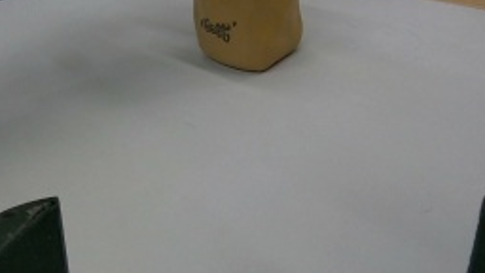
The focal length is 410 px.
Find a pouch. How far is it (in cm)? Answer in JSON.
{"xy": [249, 12], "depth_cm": 28.0}
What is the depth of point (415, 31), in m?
0.323
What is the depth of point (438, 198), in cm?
19.8
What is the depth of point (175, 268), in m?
0.192
